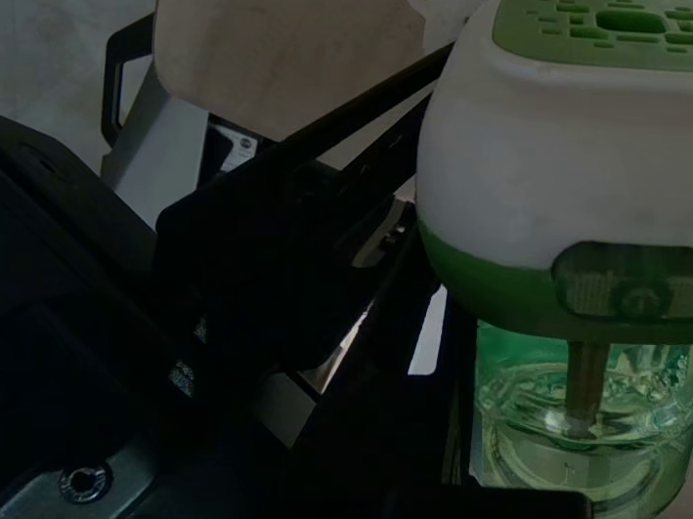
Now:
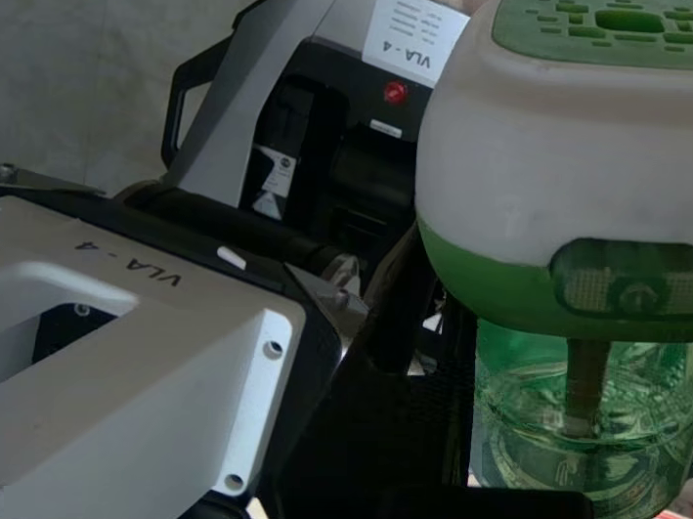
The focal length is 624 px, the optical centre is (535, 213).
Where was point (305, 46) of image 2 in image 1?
hidden
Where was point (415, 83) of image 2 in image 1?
hidden
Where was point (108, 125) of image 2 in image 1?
[35, 71]
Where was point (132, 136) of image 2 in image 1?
[65, 84]
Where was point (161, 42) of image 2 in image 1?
out of view
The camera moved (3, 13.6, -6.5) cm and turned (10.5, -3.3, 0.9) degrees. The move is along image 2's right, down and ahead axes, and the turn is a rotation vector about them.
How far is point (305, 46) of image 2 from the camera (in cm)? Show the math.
Same point in image 1: hidden, so can't triangulate
Depth by eye ≈ 79.5 cm
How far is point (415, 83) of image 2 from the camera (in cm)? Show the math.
Same point in image 1: hidden, so can't triangulate
Depth by eye ≈ 78.5 cm
